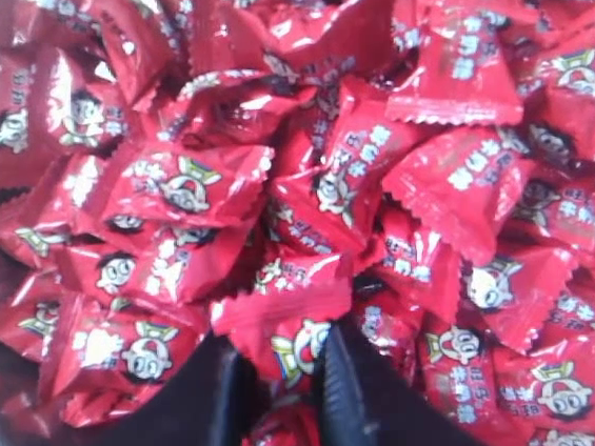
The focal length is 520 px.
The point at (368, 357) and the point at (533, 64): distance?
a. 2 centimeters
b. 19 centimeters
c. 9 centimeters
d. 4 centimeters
c. 9 centimeters
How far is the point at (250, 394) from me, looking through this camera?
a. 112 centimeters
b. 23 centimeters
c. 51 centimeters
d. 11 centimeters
d. 11 centimeters
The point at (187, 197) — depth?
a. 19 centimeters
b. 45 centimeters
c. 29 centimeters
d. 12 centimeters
d. 12 centimeters
